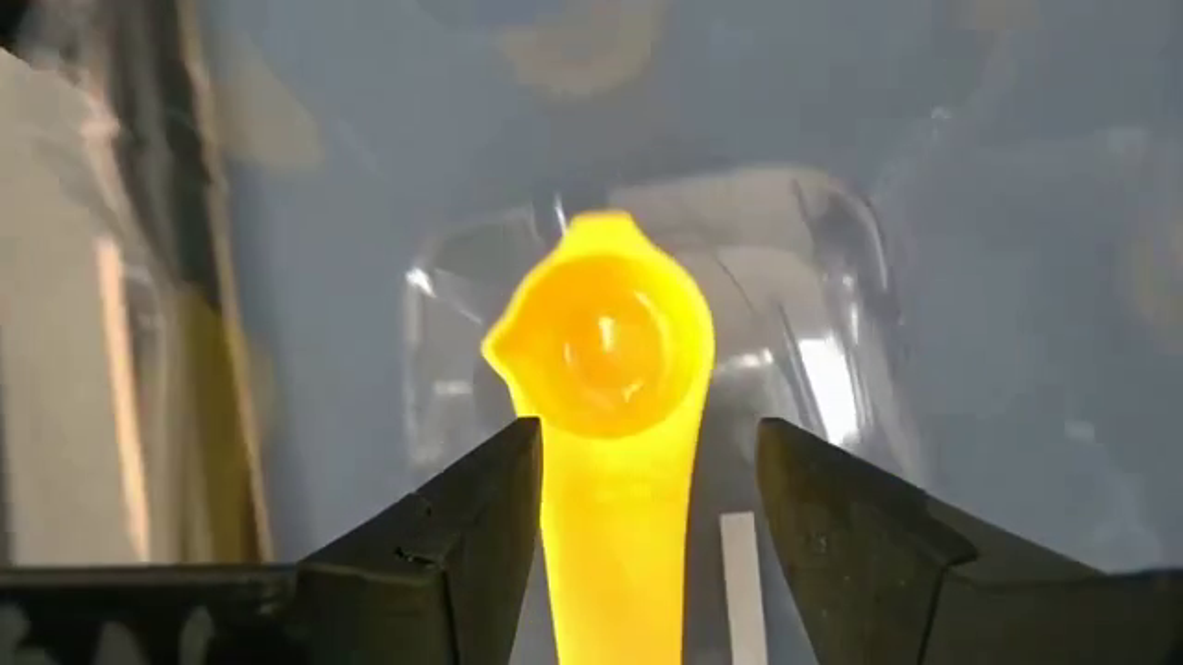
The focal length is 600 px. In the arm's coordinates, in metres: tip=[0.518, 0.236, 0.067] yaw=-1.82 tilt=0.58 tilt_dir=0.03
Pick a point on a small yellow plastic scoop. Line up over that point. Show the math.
Small yellow plastic scoop: pixel (605, 370)
Where the gripper would land: (668, 448)
Gap right in the picture: about -0.018 m
Gap up in the picture: about 0.022 m
Picture right, in the arm's axes = (cos(yaw), sin(yaw)) = (cos(-1.82), sin(-1.82)) = (-0.247, -0.969)
Picture up, in the arm's axes = (-sin(yaw), cos(yaw)) = (0.969, -0.247)
Move = gap right * picture right + gap up * picture up = -0.018 * (-0.247, -0.969) + 0.022 * (0.969, -0.247) = (0.026, 0.012) m
Goal = tip + move = (0.518, 0.236) + (0.026, 0.012) = (0.544, 0.248) m
Length of the move = sqrt(0.026^2 + 0.012^2) = 0.029 m
Lined up to begin with (within 0.02 m)? 0.029 >= 0.02, so no
